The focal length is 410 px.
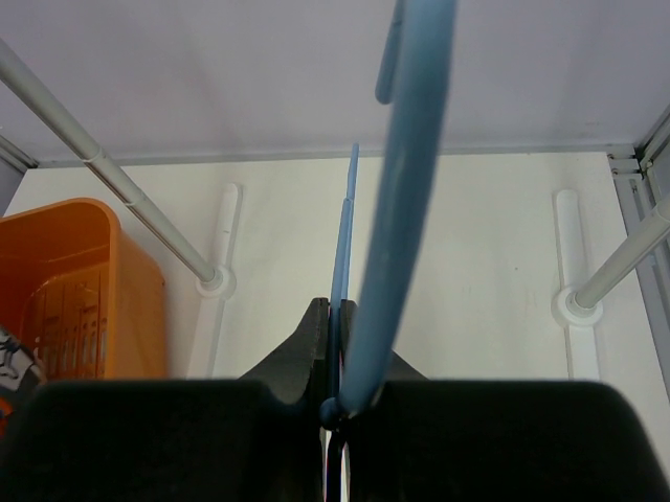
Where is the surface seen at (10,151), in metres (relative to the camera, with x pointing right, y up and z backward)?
(-0.659, 0.210, -0.814)

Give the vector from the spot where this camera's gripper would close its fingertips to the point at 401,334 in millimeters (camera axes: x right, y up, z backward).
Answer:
(89, -91, -424)

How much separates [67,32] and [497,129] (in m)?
0.654

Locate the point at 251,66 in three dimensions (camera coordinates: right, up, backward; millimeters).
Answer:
(-127, 275, -592)

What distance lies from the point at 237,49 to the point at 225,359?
0.440 meters

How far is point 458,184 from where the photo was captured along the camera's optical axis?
66.9 cm

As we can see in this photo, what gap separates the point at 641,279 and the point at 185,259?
0.623 metres

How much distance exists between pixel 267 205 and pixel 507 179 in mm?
399

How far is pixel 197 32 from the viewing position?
54.9cm

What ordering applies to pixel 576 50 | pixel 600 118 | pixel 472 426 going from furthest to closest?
pixel 600 118 → pixel 576 50 → pixel 472 426

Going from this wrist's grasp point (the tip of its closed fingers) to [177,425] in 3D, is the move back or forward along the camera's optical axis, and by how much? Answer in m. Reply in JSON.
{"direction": "back", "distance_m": 0.118}

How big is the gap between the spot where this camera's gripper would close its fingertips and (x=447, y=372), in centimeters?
44.0

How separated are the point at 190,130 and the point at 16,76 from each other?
0.454 meters

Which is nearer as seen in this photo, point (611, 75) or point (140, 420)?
point (140, 420)

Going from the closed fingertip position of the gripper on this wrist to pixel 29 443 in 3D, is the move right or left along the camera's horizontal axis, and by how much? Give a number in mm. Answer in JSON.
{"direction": "left", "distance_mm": 22}

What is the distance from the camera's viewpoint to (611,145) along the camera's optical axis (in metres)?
0.664

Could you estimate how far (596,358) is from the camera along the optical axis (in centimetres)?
50.5

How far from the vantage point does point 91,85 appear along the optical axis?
64.9 cm

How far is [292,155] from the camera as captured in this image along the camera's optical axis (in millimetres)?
750

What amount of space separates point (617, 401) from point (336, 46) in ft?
1.959

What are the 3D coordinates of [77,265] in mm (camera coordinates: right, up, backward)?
(-425, -16, -660)

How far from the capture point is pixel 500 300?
1.882 feet

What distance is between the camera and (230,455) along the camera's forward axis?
30 millimetres

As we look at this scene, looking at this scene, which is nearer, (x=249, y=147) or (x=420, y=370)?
(x=420, y=370)

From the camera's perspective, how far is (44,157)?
838mm

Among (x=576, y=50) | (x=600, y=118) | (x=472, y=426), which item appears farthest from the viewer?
(x=600, y=118)

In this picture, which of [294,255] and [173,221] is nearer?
[294,255]
